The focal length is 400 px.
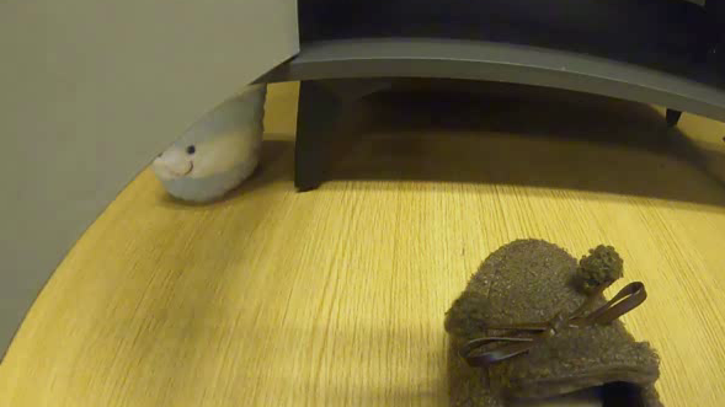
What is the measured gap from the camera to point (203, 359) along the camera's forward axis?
207mm

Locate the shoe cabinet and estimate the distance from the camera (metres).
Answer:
[523,60], 0.240 metres

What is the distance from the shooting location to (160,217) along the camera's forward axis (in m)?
0.340

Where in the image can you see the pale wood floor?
(217, 343)

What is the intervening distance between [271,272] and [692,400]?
0.942ft

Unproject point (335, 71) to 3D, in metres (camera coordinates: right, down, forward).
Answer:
(-0.022, -0.102, 0.255)

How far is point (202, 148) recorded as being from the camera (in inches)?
12.35

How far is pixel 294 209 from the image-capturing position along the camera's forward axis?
32.3 cm

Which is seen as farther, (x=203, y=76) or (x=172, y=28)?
(x=203, y=76)

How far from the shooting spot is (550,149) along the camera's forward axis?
1.238 feet

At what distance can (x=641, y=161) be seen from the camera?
355mm

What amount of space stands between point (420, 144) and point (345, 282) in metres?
0.206

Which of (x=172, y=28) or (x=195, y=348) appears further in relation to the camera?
(x=195, y=348)

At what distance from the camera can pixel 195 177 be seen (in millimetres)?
328

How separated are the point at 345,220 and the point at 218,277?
0.351ft

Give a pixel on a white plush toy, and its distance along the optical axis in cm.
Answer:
[207,156], 32.0 cm

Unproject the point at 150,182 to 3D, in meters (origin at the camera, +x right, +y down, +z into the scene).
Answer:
(-0.240, -0.038, 0.399)

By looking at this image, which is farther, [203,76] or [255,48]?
[255,48]

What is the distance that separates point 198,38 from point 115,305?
0.221 meters

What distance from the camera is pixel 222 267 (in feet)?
0.894
